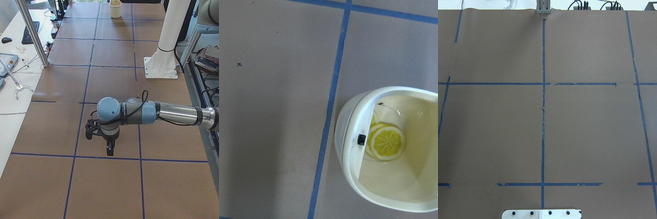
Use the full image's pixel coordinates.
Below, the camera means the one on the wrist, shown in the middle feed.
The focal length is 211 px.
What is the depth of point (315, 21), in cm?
35.5
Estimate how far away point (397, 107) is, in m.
0.35
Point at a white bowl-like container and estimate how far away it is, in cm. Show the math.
Location: (412, 200)
Opposite edges: (391, 87), (391, 208)
Apparent span = 208 - 87 = 121 px
Actual span ≈ 13.2 cm
Distance = focal length × actual span / apparent span = 211 × 13.2 / 121 = 23.0 cm
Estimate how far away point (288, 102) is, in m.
0.36
